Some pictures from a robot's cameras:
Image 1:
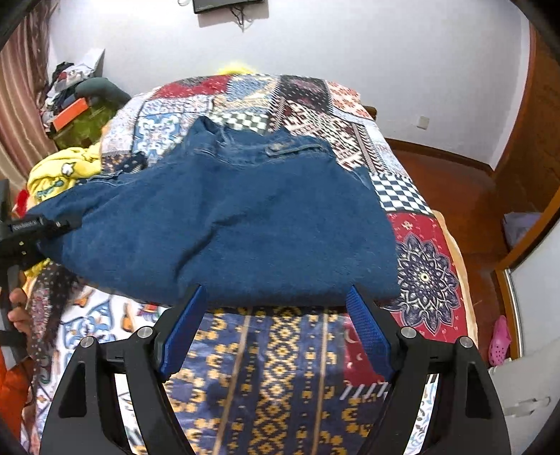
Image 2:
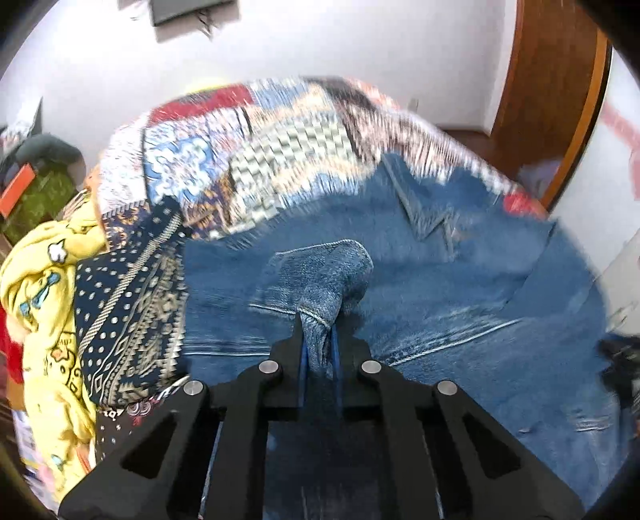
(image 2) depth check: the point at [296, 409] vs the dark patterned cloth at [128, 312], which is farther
the dark patterned cloth at [128, 312]
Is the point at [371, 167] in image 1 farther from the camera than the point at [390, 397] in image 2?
yes
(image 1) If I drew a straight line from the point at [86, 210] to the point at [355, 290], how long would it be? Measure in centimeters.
roughly 34.3 centimetres
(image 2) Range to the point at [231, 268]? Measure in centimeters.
roughly 19.1 centimetres
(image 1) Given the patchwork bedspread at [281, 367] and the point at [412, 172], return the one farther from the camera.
the point at [412, 172]
